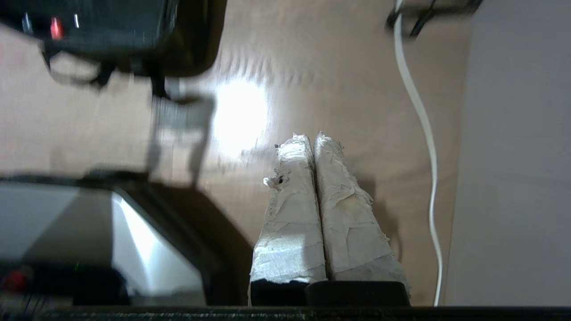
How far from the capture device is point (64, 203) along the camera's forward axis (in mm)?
378

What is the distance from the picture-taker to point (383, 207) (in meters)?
0.623

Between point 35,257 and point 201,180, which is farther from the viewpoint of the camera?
point 201,180

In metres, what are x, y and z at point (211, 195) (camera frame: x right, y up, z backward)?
(-0.162, -0.074, -0.621)

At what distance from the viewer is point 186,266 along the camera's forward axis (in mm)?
396

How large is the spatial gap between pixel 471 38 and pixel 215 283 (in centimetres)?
67.9

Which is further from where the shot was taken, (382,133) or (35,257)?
(382,133)

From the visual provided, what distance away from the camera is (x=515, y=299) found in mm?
459

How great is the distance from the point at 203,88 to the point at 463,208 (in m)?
0.601

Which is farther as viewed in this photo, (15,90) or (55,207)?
(15,90)

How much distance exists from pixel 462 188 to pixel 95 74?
80.5 centimetres

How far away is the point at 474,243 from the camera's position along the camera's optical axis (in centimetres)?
55.9

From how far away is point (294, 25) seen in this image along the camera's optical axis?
1.982 ft

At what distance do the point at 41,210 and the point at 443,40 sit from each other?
2.493 feet

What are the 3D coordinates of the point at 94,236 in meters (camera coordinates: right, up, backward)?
(-0.259, -0.101, -0.387)

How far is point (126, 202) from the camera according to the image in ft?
1.244

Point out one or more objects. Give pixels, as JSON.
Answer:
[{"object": "white cable", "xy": [423, 119]}]

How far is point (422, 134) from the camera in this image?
61.3 cm
